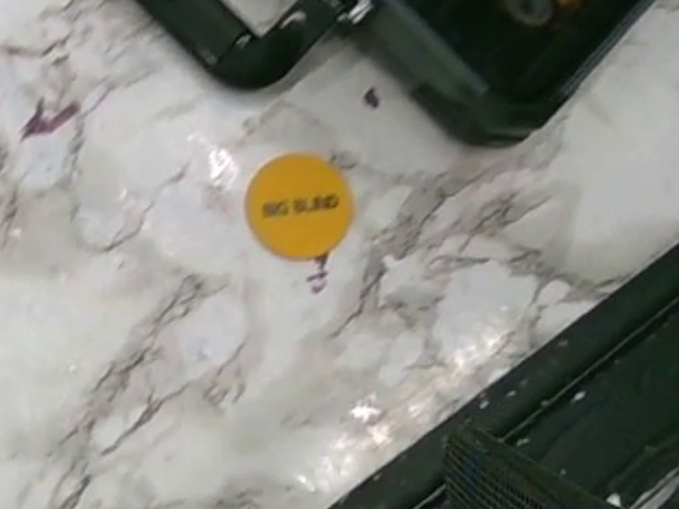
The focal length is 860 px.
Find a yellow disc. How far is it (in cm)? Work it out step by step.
Pixel: (298, 193)
Edges: (261, 168), (337, 243)
Span in pixels = √((337 − 261)² + (243 − 168)²) = 107 px
True span ≈ 4.8 cm
Distance = focal length × true span / span in pixels = 860 × 4.8 / 107 = 38.6 cm
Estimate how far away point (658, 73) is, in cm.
42.0
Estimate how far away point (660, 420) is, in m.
0.405
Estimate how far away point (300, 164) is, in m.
0.384
